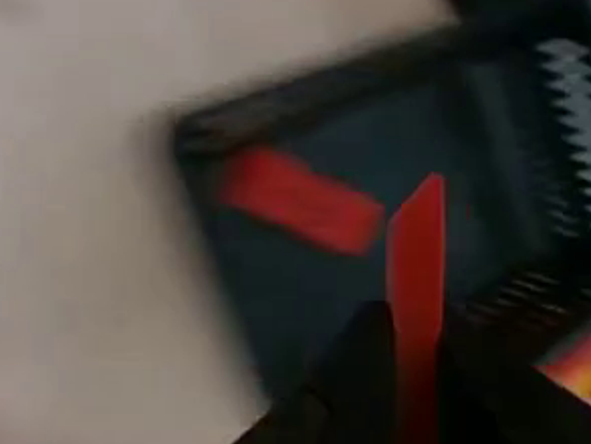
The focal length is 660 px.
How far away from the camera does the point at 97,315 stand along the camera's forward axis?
0.692 ft

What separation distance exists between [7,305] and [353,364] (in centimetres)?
15.3

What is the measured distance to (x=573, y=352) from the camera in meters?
0.221

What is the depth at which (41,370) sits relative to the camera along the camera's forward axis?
205mm

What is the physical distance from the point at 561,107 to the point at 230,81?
0.134 metres

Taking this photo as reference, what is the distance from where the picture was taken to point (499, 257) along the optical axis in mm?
261

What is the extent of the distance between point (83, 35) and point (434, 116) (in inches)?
5.07

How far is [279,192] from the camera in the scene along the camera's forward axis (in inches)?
8.99

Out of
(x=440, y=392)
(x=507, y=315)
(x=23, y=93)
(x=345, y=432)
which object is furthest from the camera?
(x=507, y=315)

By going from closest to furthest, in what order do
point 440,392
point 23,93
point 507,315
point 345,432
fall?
1. point 345,432
2. point 440,392
3. point 23,93
4. point 507,315

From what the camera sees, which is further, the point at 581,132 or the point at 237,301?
the point at 581,132

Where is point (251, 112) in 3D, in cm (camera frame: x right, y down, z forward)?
(-1.4, -3.5, 21.0)

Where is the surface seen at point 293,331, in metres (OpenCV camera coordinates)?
(0.000, 0.039, 0.232)

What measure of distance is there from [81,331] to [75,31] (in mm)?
94

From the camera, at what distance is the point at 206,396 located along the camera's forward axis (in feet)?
0.731

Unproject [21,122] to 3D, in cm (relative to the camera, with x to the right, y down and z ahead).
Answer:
(-8.2, -3.0, 20.3)

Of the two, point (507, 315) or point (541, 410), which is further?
point (507, 315)

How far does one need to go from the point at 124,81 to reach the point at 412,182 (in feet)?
0.360

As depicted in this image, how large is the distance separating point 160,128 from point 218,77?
0.087ft

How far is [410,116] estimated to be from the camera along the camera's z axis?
24.7 centimetres

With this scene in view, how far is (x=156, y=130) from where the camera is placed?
217 millimetres

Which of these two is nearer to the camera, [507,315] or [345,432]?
[345,432]

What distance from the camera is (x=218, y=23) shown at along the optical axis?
22.4 cm
